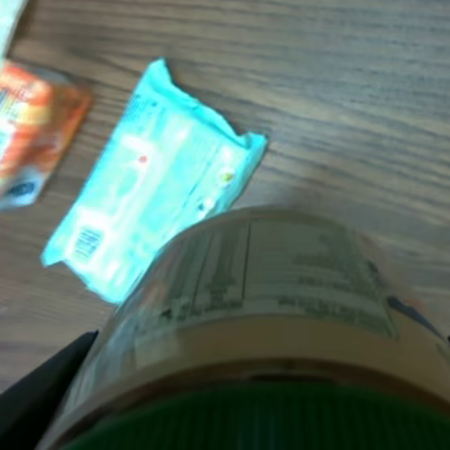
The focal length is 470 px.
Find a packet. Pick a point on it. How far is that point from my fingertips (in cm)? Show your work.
Where the fingertips would meet: at (280, 360), depth ≈ 9.5 cm
Packet: at (177, 162), depth ≈ 24.2 cm
Ahead = object depth - fingertip depth = 24.2 - 9.5 = 14.7 cm
Right of the fingertips ≈ -5.3 cm
Down from the fingertips ≈ -4.8 cm
Distance = √(ahead² + right² + down²) = √(14.7² + (-5.3)² + (-4.8)²) = 16.3 cm
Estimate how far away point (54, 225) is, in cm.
27.5
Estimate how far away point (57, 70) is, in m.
0.27
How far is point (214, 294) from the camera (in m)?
0.07
